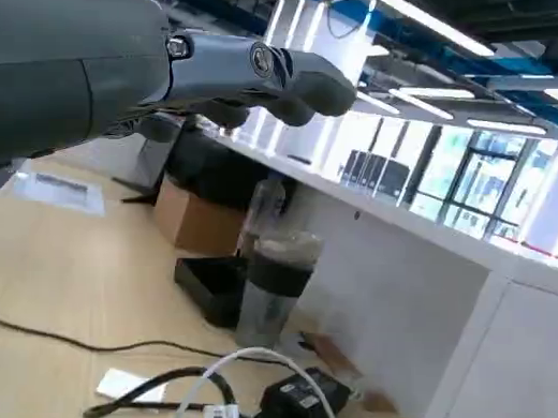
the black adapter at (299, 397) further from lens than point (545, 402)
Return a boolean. true
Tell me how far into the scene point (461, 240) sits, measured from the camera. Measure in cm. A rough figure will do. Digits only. 32
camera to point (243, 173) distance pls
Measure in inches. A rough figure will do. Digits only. 36
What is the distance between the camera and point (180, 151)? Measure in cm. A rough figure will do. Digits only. 93
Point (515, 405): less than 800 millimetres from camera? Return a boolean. true
